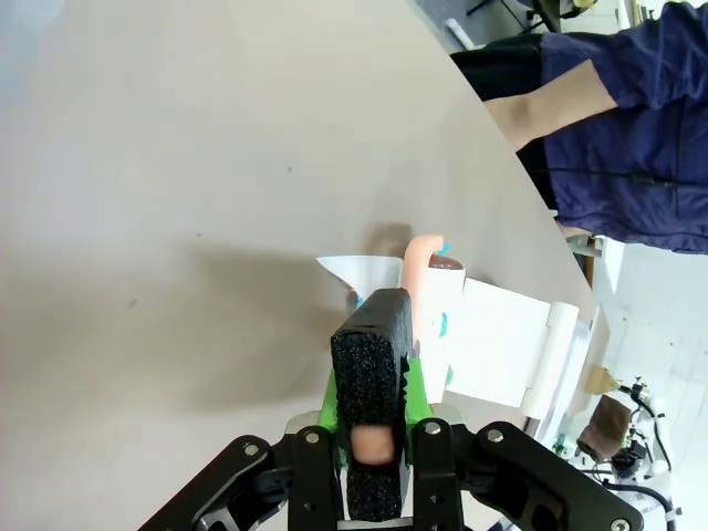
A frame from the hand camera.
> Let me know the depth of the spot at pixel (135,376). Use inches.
5.9 in.
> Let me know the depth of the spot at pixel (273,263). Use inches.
7.7 in.
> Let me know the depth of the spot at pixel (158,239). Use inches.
5.8 in.
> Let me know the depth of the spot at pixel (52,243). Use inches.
4.5 in.
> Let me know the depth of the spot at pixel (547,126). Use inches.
18.5 in.
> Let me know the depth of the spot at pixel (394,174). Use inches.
9.8 in.
